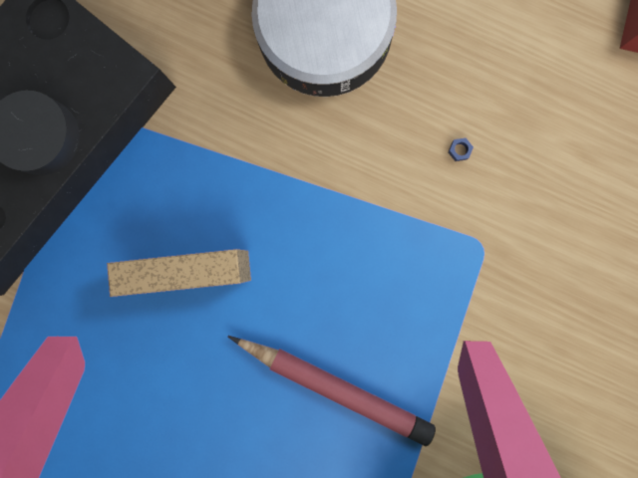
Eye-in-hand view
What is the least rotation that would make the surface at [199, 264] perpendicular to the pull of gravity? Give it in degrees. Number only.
0

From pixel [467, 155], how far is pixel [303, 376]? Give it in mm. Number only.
168

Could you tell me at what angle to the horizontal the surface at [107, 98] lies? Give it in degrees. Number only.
0

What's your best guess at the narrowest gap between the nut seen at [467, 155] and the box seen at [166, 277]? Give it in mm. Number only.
140

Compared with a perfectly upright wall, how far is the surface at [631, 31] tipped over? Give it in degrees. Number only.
0

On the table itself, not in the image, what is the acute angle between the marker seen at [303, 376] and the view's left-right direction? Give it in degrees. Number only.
26

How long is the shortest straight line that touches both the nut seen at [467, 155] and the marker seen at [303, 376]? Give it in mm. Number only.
153

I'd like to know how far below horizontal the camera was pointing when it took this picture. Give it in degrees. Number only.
87

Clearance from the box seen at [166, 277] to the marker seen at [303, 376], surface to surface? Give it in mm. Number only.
32

